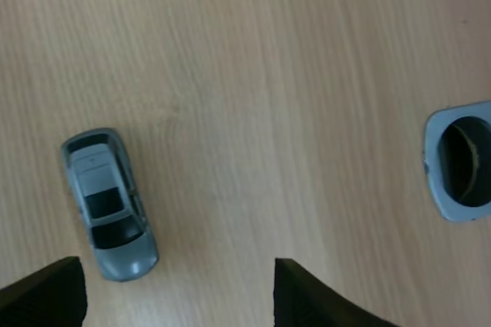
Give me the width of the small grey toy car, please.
For the small grey toy car, the width is 2.4 cm.
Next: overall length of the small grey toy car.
The longest side of the small grey toy car is approximately 6.7 cm.
